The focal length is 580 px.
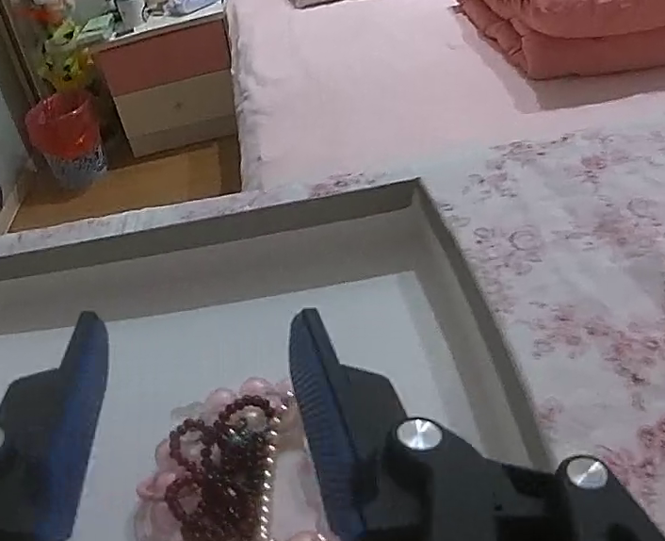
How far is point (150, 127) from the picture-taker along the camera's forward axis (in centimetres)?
189.7

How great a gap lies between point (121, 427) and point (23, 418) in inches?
6.18

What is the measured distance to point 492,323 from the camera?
7.98 inches

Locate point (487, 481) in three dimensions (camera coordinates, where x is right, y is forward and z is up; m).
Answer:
(0.024, 0.079, -0.031)

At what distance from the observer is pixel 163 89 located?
71.41 inches

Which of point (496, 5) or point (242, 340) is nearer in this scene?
point (242, 340)

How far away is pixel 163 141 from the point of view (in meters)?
1.94

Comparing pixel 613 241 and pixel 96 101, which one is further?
pixel 96 101

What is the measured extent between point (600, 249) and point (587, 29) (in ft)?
2.91

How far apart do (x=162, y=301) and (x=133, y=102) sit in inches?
69.48

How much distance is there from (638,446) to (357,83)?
1068 millimetres

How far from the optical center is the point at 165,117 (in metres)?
1.88

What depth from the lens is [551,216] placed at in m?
0.29

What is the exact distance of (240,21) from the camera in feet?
5.23

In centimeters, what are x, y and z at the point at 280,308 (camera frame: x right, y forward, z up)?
(-2.4, 26.6, -1.8)

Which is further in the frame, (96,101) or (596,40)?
(96,101)

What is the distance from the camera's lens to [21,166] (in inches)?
75.02

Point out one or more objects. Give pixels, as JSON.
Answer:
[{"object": "dark red bead string", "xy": [223, 477]}]
